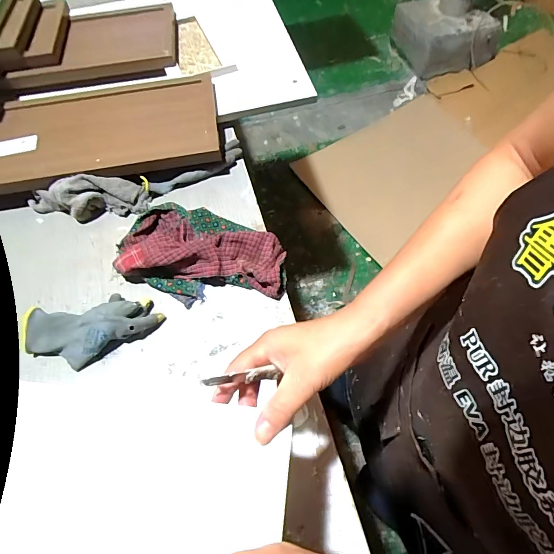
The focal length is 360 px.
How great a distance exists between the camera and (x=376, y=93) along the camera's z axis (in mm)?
1744

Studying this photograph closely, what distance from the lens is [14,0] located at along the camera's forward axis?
2.310ft

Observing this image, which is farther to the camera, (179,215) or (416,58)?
(416,58)

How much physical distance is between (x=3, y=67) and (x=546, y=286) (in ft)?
3.12

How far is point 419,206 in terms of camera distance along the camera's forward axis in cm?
192.2

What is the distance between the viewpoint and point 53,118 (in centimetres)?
67.0

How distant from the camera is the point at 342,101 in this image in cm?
172.8

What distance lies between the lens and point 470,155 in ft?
5.86

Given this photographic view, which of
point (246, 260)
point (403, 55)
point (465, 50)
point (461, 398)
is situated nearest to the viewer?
point (461, 398)

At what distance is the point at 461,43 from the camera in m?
1.66

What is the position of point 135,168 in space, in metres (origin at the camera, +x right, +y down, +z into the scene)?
(-0.246, -0.189, 0.622)

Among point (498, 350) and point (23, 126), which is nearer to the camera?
point (498, 350)

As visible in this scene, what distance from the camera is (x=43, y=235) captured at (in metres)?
0.62

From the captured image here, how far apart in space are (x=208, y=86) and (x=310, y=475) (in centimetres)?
70.1

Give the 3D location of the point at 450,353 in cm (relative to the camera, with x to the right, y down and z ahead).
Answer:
(13.3, 5.9, 27.3)

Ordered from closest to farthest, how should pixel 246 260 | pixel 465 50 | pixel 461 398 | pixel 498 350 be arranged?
pixel 498 350, pixel 461 398, pixel 246 260, pixel 465 50

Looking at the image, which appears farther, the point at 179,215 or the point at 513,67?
the point at 513,67

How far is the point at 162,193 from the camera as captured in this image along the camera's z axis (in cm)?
65.0

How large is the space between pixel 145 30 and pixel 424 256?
879 mm

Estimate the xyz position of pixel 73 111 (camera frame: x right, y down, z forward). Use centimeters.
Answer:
(-38.5, -31.4, 67.8)

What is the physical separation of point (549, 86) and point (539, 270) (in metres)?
2.09

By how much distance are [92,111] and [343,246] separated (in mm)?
999

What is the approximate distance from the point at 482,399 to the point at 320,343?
0.388 feet
